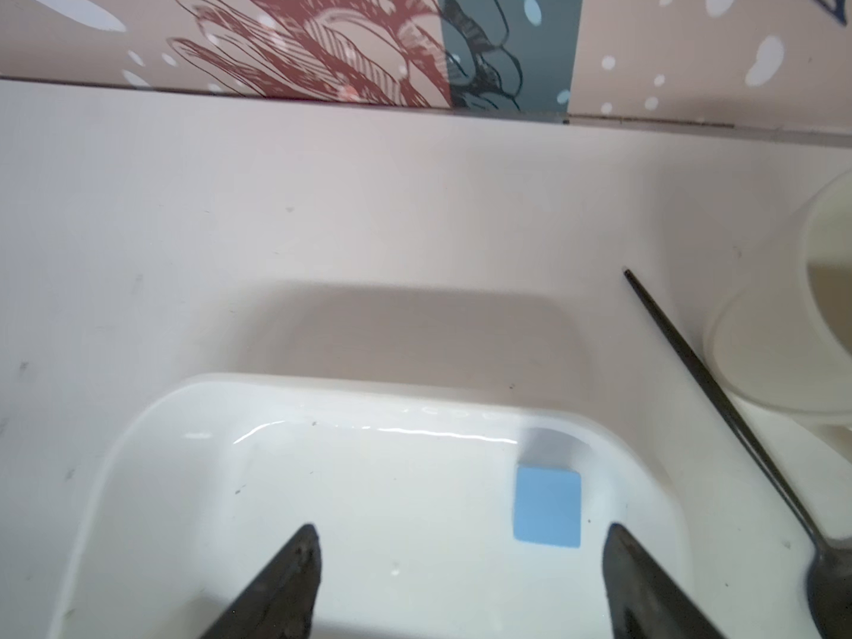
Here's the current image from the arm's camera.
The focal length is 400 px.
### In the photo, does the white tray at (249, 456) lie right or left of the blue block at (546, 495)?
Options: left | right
left

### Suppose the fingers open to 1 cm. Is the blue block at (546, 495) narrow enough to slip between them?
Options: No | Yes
No

